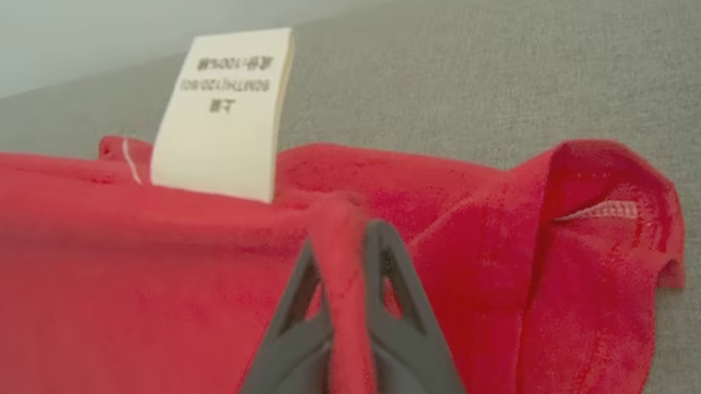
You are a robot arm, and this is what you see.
the pale care label at [223, 116] to the spot at [134, 284] dist ... 1.7 inches
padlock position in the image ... no padlock in this image
shallower of the spot at [639, 260] and the spot at [660, 93] ... the spot at [639, 260]
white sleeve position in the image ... not in frame
farther from lens, the spot at [527, 68] or the spot at [669, 354] ... the spot at [527, 68]
